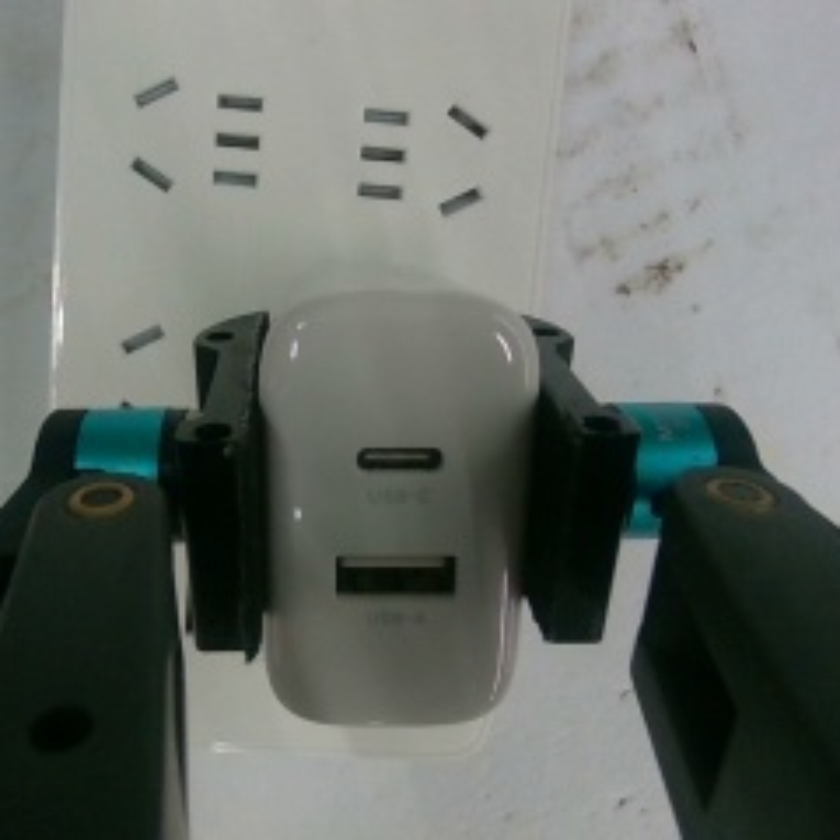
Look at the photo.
In image coordinates, must the white charger move up or down to reach the white power strip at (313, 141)?
Answer:
up
width of the white charger less than 2 cm?
Answer:
nope
